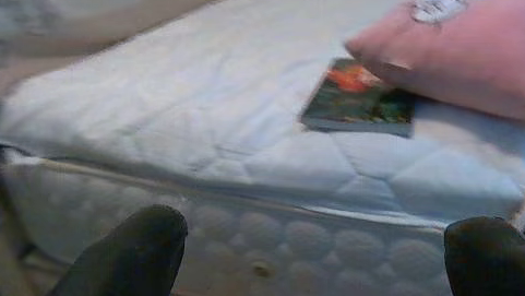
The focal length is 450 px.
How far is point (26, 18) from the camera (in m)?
0.865
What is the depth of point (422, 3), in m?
0.530
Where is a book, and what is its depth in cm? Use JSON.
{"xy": [352, 101], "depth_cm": 58.3}
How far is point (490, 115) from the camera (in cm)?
51.4
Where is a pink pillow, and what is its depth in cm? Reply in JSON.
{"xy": [497, 39], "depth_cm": 46.0}
